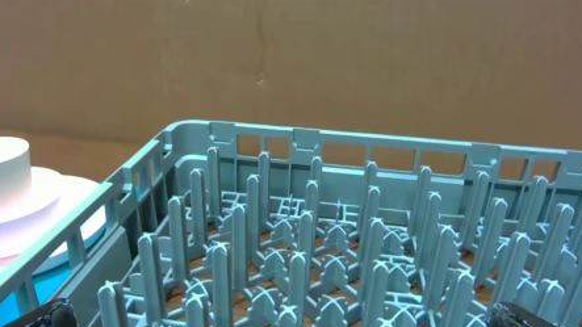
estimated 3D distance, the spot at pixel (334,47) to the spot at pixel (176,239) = 13.4 in.
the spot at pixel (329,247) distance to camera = 16.4 in.
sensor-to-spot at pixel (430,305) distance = 13.6 in.
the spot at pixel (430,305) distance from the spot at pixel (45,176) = 15.2 in.
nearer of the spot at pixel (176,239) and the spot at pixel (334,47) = The spot at pixel (176,239).
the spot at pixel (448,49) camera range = 21.1 in.
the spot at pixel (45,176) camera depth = 16.9 in.
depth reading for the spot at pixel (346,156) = 22.8 in.
